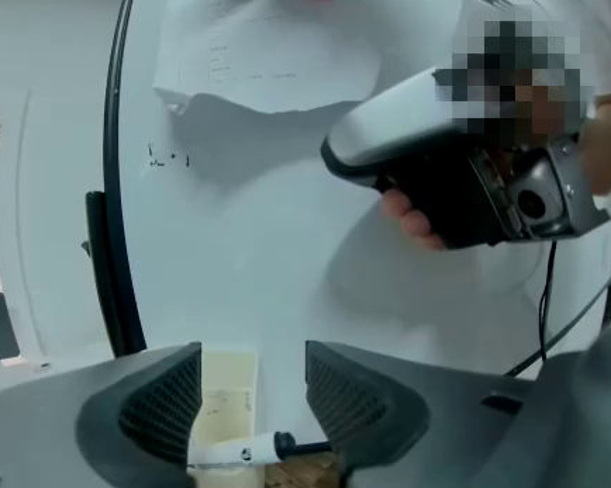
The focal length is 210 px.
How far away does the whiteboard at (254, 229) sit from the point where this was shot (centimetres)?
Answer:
17.4 cm
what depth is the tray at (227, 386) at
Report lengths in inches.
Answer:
5.8 in
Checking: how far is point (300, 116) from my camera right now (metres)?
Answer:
0.172 m
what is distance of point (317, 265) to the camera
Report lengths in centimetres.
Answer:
18.4 cm
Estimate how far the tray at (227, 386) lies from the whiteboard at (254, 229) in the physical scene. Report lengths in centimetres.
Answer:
13.4 cm
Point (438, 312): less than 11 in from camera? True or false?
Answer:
True
